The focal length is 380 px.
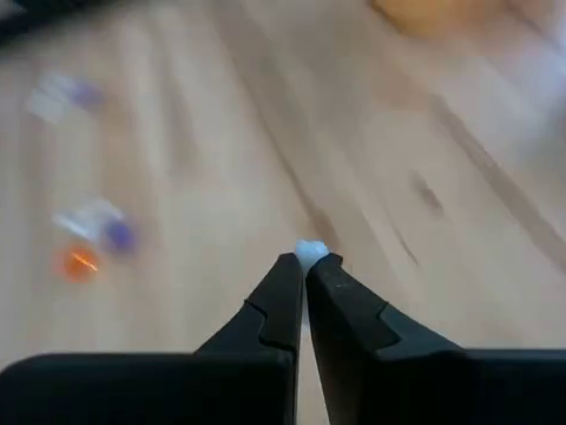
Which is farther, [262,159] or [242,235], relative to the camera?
[262,159]

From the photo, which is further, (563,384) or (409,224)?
(409,224)

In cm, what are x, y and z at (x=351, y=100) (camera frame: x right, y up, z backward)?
(5.1, 8.2, -28.3)

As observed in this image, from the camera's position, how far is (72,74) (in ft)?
1.22

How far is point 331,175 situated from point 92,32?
33.1 centimetres

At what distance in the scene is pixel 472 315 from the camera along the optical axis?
197 mm

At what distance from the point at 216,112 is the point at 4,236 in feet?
0.62

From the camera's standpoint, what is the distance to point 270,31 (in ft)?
1.12

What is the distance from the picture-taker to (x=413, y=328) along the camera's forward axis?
0.07 m

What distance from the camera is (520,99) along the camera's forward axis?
0.26 meters

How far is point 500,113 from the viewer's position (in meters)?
0.25

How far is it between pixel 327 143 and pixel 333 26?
5.01 inches

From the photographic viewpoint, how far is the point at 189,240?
252 mm

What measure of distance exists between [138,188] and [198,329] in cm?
12.1

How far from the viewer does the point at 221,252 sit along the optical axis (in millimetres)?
243

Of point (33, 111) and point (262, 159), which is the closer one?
point (262, 159)

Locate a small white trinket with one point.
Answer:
(309, 250)

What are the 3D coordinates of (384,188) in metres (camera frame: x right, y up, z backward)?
(0.064, 0.015, -0.242)
